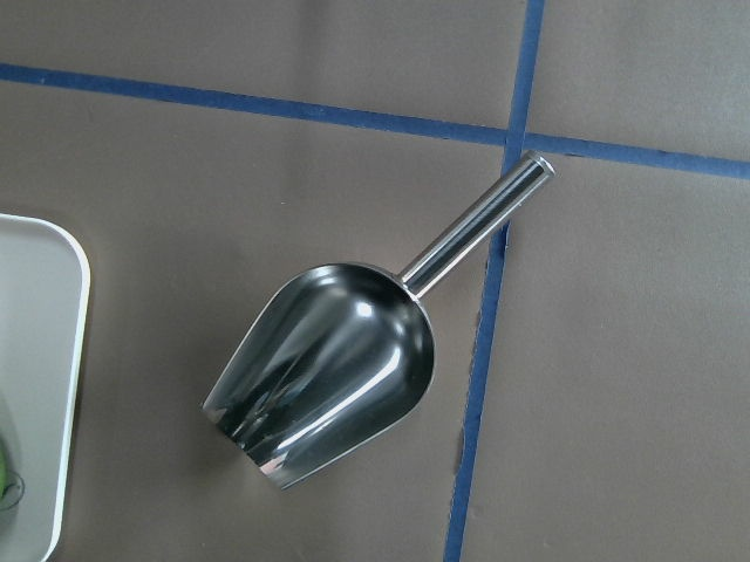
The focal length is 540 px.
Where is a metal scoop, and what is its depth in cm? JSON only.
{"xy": [334, 360], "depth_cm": 30.3}
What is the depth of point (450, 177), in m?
0.327
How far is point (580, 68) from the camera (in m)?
0.322
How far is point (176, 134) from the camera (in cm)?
32.9
